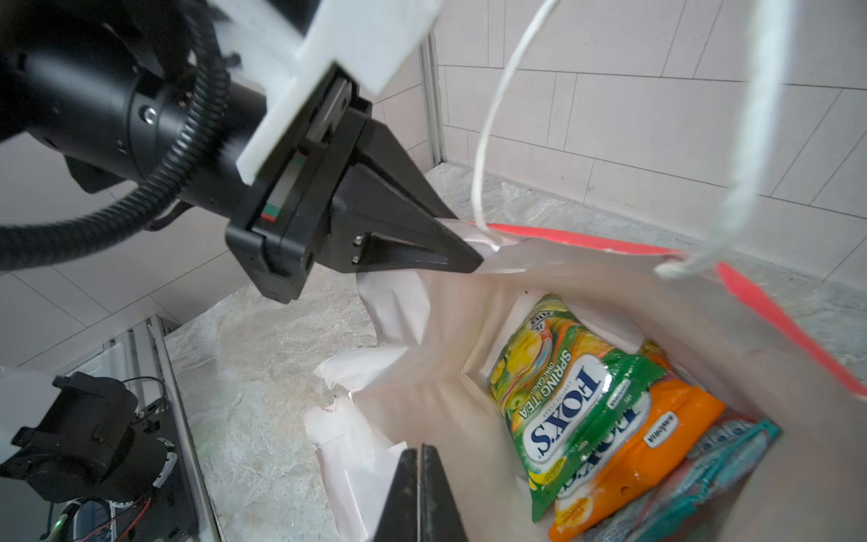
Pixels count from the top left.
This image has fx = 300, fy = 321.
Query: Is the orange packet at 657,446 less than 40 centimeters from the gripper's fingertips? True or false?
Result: True.
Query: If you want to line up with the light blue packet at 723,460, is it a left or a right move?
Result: right
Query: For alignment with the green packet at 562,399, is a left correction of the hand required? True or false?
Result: False.
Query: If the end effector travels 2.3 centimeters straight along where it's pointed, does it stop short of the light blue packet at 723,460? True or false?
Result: True.
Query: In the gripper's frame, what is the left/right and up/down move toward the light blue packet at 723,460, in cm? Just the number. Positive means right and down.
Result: [16.9, 6.3]
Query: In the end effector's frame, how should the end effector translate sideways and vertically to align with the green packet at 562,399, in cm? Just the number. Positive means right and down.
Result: [11.9, 9.5]
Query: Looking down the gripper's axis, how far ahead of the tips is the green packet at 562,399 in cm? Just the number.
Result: 12.0
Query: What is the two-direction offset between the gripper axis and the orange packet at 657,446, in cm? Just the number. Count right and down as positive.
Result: [14.5, 7.0]
